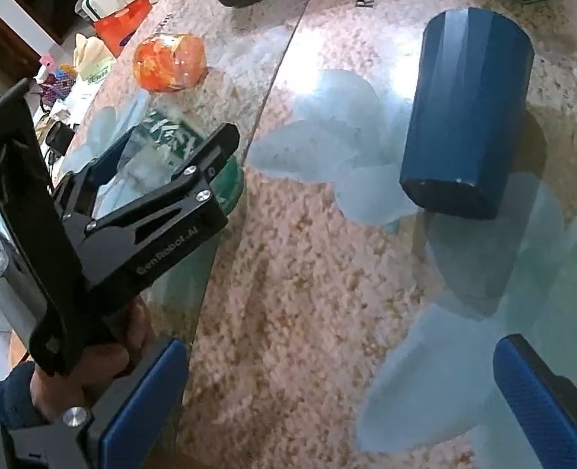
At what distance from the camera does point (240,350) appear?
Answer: 0.232 m.
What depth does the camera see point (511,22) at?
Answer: 0.157 m.
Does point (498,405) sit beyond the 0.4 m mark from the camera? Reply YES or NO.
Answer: NO.
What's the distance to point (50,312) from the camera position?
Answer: 0.133 m.
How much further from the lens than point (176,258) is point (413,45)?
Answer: 0.099 m.
